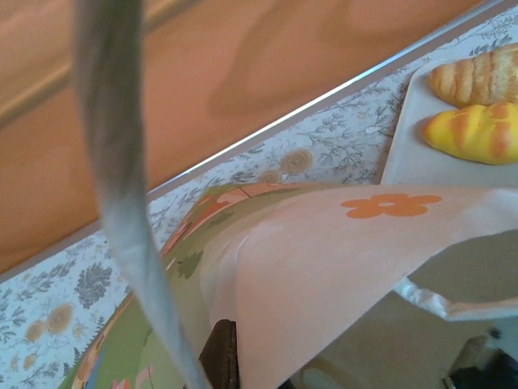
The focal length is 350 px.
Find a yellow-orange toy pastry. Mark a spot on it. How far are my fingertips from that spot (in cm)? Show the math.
Where the fingertips would meet: at (236, 337), depth ≈ 9.6 cm
Yellow-orange toy pastry: at (475, 133), depth ≈ 31.5 cm
Forward = object depth - fingertip depth = 31.5 - 9.6 = 21.9 cm
Right of the fingertips ≈ 22.0 cm
Down from the fingertips ≈ -10.8 cm
Straight-line distance = √(forward² + right² + down²) = √(21.9² + 22.0² + (-10.8)²) = 32.9 cm
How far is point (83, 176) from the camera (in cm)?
49.1
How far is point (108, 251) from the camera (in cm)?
47.6
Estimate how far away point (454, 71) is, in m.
0.36
